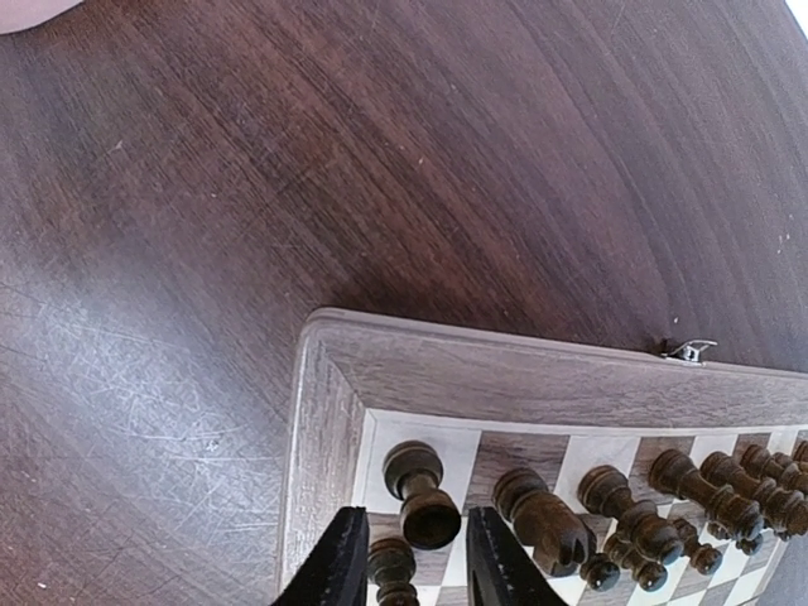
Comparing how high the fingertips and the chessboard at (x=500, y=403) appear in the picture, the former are lower.
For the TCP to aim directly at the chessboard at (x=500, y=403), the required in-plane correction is 2.4 centimetres right and 1.2 centimetres up.
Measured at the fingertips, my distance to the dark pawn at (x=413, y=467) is 2.0 centimetres.
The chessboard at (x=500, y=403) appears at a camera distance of 11.9 centimetres.
